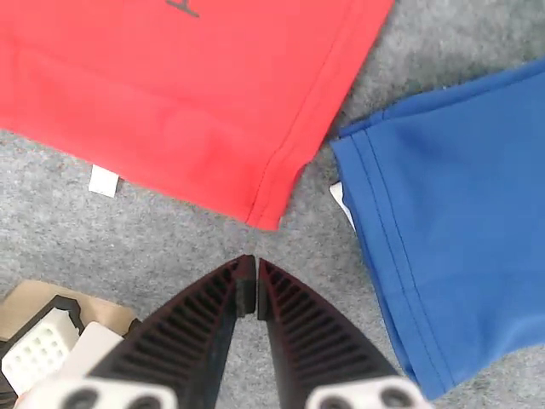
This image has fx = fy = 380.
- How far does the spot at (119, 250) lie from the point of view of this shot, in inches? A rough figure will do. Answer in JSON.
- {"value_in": 9}
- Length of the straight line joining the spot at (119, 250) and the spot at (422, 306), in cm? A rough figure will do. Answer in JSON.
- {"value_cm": 18}
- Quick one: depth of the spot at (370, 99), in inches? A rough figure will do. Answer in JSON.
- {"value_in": 8}
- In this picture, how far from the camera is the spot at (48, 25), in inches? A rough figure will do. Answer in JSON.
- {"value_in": 7}
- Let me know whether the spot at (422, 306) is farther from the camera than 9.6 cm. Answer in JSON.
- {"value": true}
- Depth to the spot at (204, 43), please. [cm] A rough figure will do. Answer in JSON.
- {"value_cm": 19}
